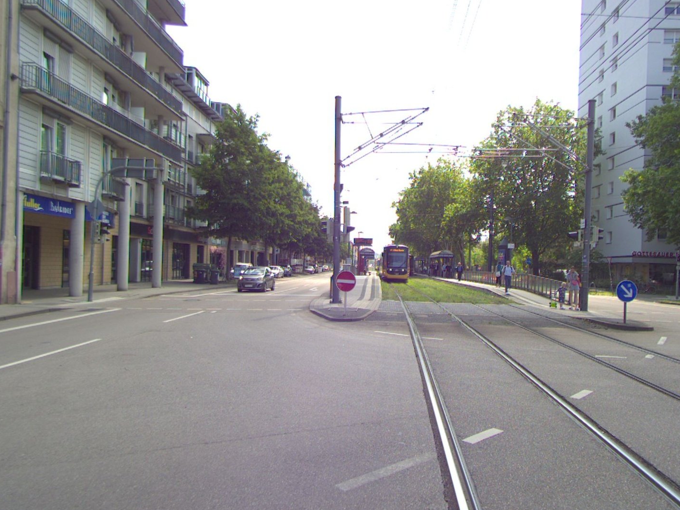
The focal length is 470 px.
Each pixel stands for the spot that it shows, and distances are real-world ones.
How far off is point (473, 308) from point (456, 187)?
52.8m

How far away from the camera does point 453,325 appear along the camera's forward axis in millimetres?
11872

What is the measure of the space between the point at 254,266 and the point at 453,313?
52957 mm

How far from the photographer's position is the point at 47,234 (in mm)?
24129

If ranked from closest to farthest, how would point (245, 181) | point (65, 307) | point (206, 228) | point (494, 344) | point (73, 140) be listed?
point (494, 344) → point (65, 307) → point (73, 140) → point (245, 181) → point (206, 228)

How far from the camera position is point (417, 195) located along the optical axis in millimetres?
72998

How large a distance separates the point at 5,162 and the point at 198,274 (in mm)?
19423

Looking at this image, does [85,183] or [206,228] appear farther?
[206,228]

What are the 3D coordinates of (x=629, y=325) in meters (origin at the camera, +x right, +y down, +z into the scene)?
(7.90, 1.85, 12.58)

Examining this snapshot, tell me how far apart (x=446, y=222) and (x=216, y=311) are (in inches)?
1976

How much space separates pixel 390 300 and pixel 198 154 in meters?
22.0

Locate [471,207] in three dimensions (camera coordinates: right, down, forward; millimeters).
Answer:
(16734, -5784, 59454)

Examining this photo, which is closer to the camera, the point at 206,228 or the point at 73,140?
the point at 73,140

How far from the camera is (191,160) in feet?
141

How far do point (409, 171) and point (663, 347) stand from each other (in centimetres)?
6719

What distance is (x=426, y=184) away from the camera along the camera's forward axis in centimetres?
7275

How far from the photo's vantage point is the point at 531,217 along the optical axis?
54.8 m

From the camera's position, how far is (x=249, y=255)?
64166mm

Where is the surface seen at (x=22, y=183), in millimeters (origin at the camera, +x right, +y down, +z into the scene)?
(-11204, -2417, 17083)

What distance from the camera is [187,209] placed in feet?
122

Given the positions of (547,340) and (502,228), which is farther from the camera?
(502,228)

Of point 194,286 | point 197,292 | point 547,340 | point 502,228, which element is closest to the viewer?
point 547,340

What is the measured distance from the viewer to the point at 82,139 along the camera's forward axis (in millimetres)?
20400
